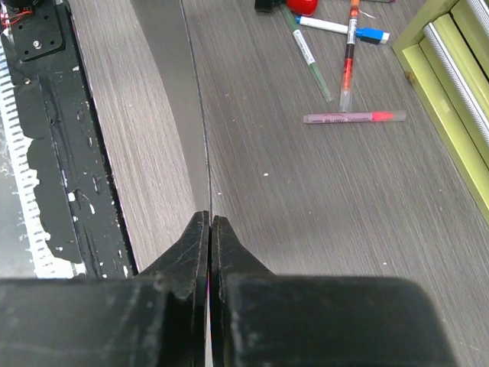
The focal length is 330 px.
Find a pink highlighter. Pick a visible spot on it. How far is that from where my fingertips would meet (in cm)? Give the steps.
Where the fingertips would meet: pixel (210, 222), depth ≈ 14.9 cm
Pink highlighter: pixel (380, 116), depth ≈ 39.4 cm
Ahead = object depth - fingertip depth = 39.4 - 14.9 = 24.5 cm
Right of the fingertips ≈ 19.9 cm
Down from the fingertips ≈ -9.8 cm
Total distance = √(ahead² + right² + down²) = √(24.5² + 19.9² + (-9.8)²) = 33.0 cm
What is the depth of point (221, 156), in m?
0.422
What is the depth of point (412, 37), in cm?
36.6
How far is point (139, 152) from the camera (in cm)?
43.6
